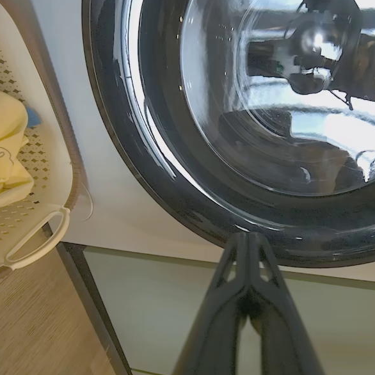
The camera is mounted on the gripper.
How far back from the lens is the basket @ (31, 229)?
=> 44.9 centimeters
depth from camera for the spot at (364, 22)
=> 29.5 centimeters
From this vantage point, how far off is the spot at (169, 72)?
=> 39.3 centimeters
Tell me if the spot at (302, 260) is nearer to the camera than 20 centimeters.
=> No
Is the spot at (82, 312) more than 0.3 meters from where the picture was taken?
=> Yes
